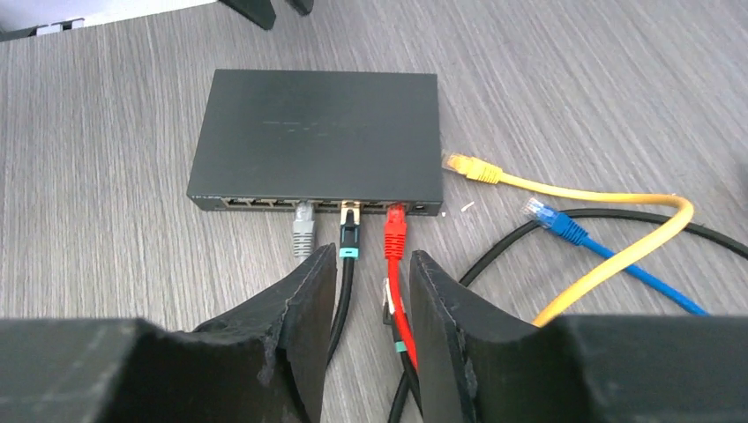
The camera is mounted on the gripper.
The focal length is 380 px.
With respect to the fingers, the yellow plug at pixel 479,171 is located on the right.
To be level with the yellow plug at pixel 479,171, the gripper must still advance 10.3cm.
